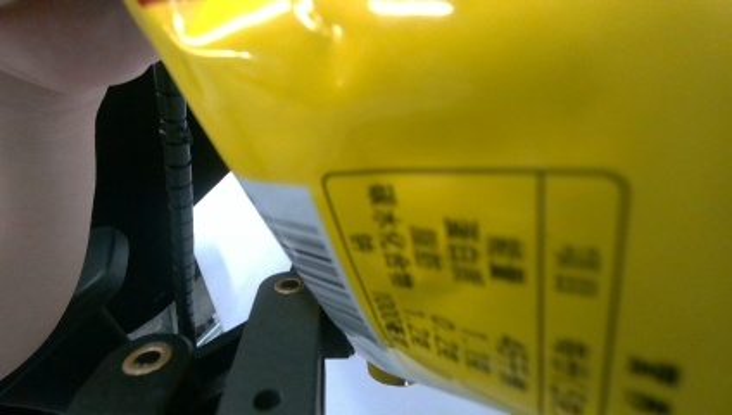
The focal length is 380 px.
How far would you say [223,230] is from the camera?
14.61 inches

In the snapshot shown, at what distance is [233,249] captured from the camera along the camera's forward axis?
345mm

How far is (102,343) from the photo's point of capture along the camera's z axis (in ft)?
0.99

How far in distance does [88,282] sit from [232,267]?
0.10 m

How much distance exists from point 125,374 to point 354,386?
163 mm

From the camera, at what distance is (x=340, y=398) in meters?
0.21

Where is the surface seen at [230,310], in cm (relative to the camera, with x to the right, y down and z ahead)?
(-10.8, 8.3, 30.0)

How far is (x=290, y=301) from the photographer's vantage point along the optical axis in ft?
0.29

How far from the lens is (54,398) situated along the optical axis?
11.52 inches

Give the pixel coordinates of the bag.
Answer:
(484,173)

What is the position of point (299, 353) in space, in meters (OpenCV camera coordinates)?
(-0.012, 0.027, 0.070)

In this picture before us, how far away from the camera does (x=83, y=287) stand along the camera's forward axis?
10.37 inches

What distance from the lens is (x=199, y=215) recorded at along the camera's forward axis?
16.21 inches

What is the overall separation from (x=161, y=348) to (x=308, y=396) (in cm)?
3.6

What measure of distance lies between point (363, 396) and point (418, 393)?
3.2 cm
